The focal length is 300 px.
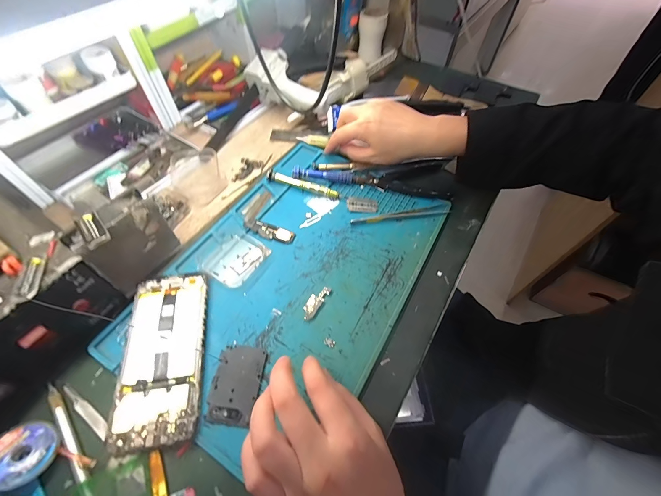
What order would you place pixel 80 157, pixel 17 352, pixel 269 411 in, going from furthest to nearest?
pixel 80 157
pixel 17 352
pixel 269 411

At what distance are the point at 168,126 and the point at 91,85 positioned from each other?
4.31 inches

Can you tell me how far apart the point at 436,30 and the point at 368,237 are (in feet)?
3.710

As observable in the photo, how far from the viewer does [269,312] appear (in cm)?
32.1

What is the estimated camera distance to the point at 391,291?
33.5 centimetres

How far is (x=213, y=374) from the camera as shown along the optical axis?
0.282 m

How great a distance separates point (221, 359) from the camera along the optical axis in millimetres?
291

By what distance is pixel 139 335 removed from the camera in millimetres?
292

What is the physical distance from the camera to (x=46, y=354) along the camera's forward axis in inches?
10.47

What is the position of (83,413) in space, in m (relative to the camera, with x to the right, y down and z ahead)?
(-0.219, 0.147, 0.266)

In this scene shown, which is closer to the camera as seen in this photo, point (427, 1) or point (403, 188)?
point (403, 188)

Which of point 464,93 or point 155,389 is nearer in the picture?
point 155,389

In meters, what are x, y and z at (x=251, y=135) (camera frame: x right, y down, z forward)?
(-0.132, -0.187, 0.501)

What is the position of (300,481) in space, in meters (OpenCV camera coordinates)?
(-0.019, 0.152, 0.195)

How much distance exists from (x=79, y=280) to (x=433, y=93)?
601 mm

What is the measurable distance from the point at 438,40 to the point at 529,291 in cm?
102.4

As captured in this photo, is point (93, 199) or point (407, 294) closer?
point (407, 294)

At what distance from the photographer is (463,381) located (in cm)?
51.0

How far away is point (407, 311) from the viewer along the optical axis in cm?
32.4

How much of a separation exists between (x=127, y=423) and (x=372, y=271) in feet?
0.887

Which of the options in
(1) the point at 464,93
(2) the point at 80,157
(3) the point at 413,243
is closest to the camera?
(3) the point at 413,243

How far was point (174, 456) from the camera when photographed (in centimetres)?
25.0

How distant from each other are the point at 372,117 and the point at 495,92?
34.6cm
